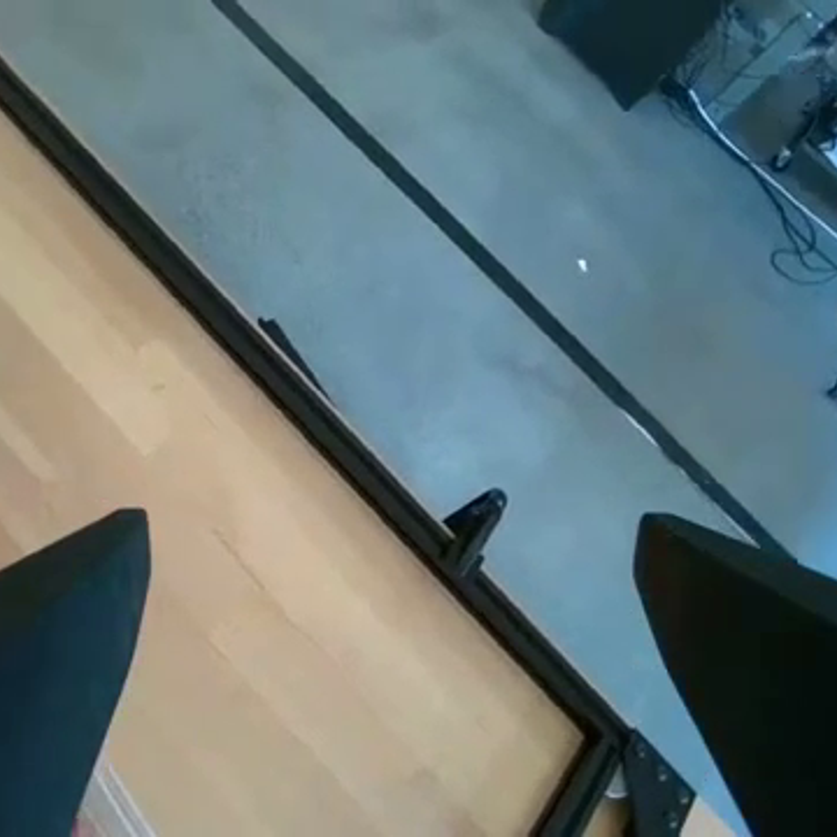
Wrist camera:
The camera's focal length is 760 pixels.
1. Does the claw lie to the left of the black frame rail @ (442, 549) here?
yep
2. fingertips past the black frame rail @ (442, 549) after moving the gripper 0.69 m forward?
yep
